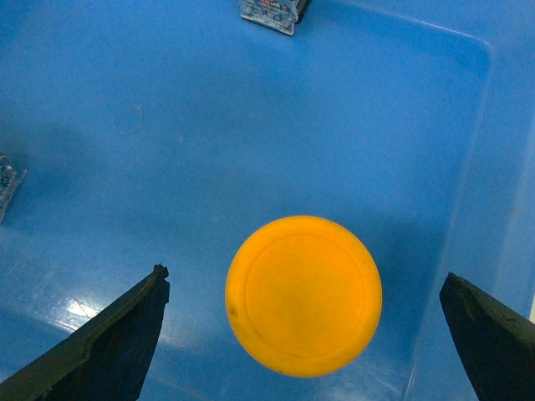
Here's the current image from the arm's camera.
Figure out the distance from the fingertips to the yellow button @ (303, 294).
I'd put it at 0.022 m.
